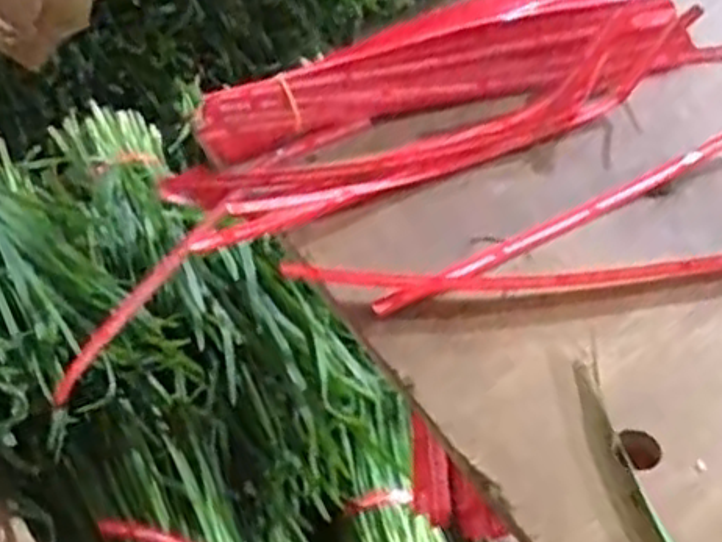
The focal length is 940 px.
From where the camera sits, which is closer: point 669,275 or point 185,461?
point 669,275

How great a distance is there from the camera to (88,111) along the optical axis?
1095 mm

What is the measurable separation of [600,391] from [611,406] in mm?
10

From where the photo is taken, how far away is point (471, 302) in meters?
0.50

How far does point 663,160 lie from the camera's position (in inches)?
22.80

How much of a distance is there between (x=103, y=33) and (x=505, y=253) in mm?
757

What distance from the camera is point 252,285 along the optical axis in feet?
2.68

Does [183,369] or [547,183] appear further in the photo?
[183,369]

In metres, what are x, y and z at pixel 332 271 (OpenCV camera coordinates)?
(-0.016, 0.000, 0.513)

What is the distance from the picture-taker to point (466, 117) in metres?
0.61

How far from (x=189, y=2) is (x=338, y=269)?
715 millimetres

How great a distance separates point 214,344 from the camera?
2.527 feet

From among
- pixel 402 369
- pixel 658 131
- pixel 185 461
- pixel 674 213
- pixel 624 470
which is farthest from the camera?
pixel 185 461

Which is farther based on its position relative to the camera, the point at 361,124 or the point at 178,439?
the point at 178,439

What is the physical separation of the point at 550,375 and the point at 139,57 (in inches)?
32.42

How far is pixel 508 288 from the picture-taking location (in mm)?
504

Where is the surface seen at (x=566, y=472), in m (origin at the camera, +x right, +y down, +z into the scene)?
(0.093, 0.092, 0.427)

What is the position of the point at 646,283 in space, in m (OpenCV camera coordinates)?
(0.151, 0.007, 0.499)

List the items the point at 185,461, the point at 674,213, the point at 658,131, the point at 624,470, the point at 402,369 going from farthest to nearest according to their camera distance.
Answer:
the point at 185,461 → the point at 658,131 → the point at 674,213 → the point at 402,369 → the point at 624,470

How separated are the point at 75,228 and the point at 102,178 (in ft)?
0.45

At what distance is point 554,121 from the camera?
60.9 centimetres

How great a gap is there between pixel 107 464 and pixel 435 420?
0.35 meters

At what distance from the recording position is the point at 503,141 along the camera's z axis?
59.9cm
